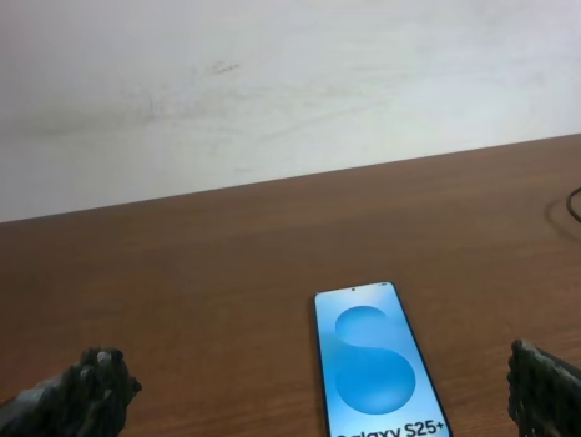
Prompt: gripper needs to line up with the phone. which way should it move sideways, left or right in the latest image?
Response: right

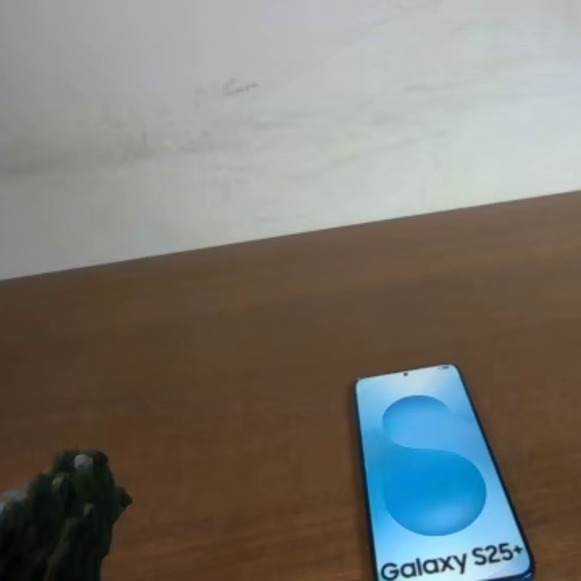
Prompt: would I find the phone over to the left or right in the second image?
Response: right

